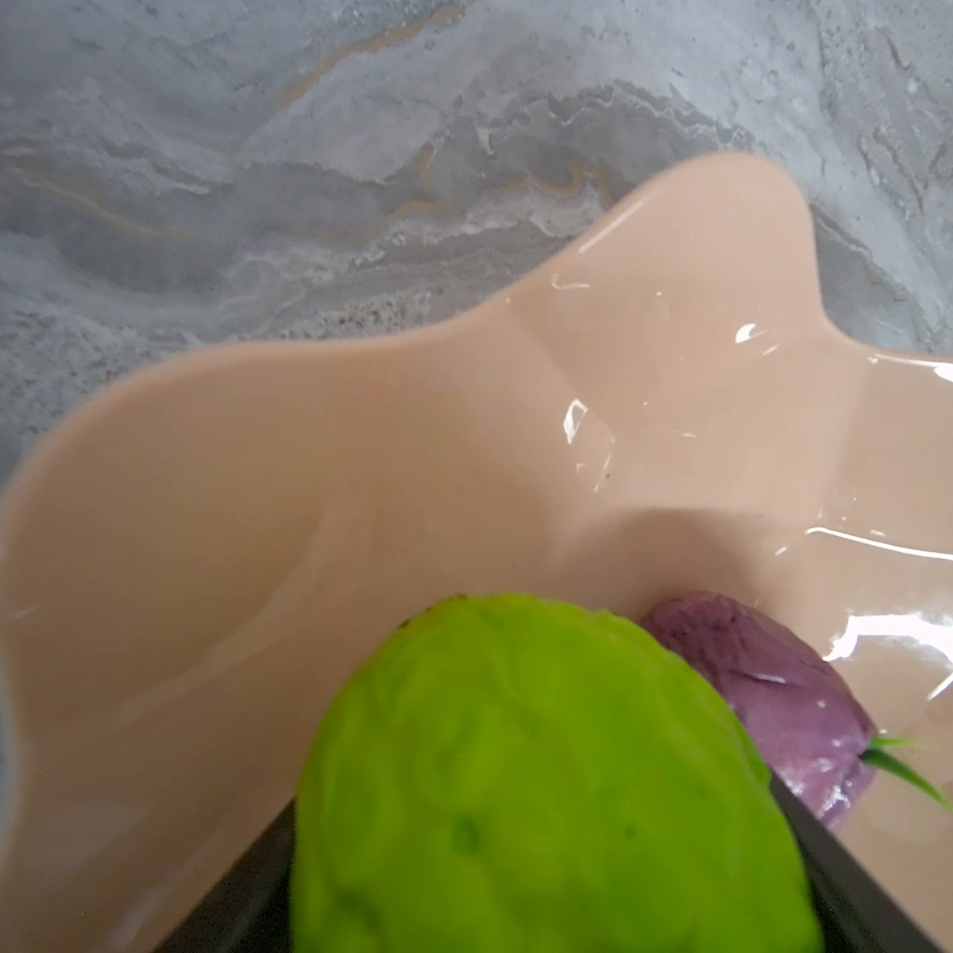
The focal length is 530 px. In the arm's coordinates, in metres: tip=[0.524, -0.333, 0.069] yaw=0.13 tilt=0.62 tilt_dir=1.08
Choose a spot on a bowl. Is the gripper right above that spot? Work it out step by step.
Bowl: at (635, 438)
Where the gripper would land: (459, 705)
Gap right in the picture ≈ 0.032 m
Gap up in the picture ≈ 0.063 m
Picture right, in the arm's axes = (cos(yaw), sin(yaw)) = (cos(0.13), sin(0.13)) = (0.992, 0.130)
Picture up, in the arm's axes = (-sin(yaw), cos(yaw)) = (-0.130, 0.992)
Move = gap right × picture right + gap up × picture up = 0.032 × (0.992, 0.130) + 0.063 × (-0.130, 0.992) = (0.024, 0.067) m
Goal = tip + move = (0.524, -0.333) + (0.024, 0.067) = (0.548, -0.266) m
Distance to move = √(0.024² + 0.067²) = 0.071 m
Lined up (within 0.02 m)? 0.071 ≥ 0.02, so no
